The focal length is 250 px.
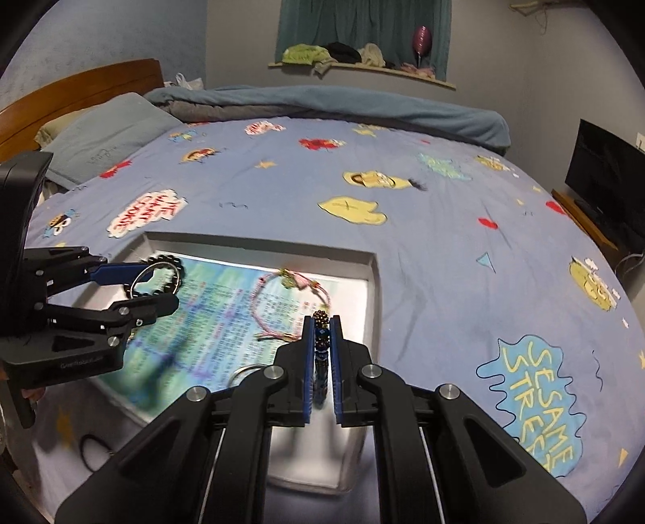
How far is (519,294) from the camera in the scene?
223 mm

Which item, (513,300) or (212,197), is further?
(212,197)

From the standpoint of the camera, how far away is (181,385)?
0.511 feet

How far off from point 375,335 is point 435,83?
230.0 cm

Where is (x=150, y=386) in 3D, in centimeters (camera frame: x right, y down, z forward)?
(-13.9, 10.0, 15.0)

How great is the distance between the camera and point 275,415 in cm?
5.9

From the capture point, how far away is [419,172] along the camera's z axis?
49.0cm

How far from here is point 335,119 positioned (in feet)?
3.044

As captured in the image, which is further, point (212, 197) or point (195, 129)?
point (195, 129)

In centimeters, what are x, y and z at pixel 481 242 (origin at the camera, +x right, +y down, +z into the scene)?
(23.1, -3.1, 29.9)

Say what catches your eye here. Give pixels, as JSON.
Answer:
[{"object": "pink cord bracelet", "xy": [290, 302]}, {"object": "black hair tie", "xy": [95, 452]}, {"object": "dark blue bead bracelet", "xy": [321, 343]}]

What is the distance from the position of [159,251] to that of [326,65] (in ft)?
6.872

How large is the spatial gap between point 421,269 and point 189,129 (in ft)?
3.231

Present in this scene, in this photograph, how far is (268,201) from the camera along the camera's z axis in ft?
1.224

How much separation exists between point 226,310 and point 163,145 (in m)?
0.801

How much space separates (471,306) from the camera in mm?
215

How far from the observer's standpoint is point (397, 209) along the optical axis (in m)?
0.357

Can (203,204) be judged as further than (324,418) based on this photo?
Yes
